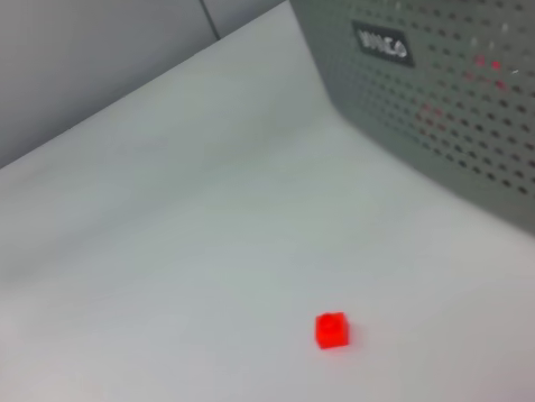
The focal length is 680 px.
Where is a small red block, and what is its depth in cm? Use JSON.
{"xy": [332, 326], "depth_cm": 35.6}
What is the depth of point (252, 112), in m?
0.603
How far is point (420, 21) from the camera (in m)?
0.326
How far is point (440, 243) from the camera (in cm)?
38.5
